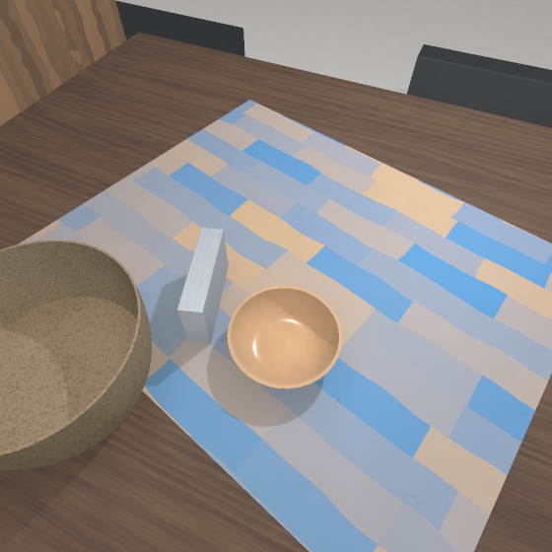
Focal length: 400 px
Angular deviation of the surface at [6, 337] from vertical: 90°
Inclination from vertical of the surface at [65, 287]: 15°
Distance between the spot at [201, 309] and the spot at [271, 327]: 87 mm
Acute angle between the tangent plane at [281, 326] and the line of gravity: 90°
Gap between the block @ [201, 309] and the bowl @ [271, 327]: 20 mm
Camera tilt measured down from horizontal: 54°
